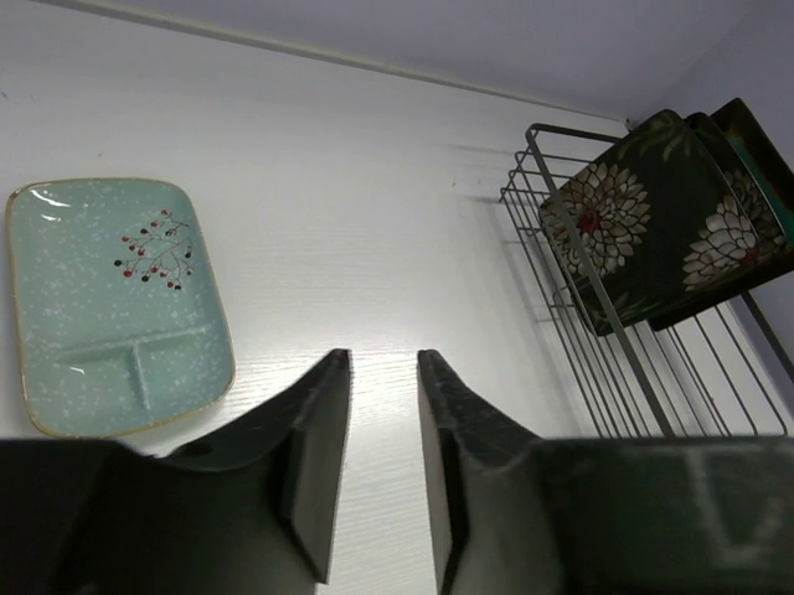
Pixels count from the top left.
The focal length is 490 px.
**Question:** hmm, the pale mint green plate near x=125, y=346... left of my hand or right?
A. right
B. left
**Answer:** B.

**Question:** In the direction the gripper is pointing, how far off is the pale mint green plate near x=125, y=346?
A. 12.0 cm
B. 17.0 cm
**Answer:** A.

